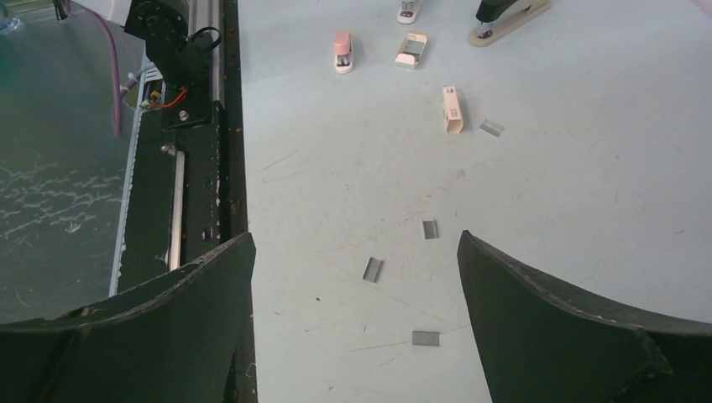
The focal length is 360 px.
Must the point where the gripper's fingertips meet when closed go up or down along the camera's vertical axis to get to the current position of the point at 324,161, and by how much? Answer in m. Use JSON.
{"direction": "up", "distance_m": 0.069}

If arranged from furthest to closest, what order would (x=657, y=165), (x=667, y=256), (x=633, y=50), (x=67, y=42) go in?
(x=67, y=42)
(x=633, y=50)
(x=657, y=165)
(x=667, y=256)

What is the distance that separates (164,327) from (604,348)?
0.285ft

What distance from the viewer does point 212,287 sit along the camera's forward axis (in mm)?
105

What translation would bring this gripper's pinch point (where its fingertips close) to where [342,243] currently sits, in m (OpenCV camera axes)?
(-0.018, 0.031, 0.263)

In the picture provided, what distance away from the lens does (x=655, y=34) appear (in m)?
0.524

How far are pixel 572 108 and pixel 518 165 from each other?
0.122m

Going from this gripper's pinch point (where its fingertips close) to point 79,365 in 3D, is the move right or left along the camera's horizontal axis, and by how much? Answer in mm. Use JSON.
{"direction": "left", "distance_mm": 42}

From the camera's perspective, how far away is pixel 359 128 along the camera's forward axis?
0.489 metres

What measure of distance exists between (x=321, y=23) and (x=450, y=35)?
21.2cm

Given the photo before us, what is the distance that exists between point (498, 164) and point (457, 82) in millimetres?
145

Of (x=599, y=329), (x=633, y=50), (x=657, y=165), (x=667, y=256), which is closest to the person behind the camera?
(x=599, y=329)

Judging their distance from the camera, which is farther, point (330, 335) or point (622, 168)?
point (622, 168)

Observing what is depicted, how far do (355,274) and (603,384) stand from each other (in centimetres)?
33.8

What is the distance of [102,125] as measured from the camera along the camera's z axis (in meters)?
0.533

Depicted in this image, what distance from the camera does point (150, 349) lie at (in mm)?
74

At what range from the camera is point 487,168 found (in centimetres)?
44.2

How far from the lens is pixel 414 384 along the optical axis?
33.8 centimetres

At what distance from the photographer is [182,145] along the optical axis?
500 millimetres

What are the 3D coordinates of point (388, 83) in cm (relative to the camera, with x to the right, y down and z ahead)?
(4.2, -17.1, 52.4)

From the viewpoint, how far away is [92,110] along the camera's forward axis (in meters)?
0.551

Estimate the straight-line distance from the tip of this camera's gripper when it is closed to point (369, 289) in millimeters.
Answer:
248

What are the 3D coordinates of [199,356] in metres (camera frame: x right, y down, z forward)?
(-0.043, 0.042, 0.097)

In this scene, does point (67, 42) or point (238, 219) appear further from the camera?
point (67, 42)

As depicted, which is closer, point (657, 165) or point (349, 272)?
point (349, 272)

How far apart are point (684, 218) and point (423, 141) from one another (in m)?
0.298

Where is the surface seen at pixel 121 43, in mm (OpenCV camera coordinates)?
(-416, -277, 627)
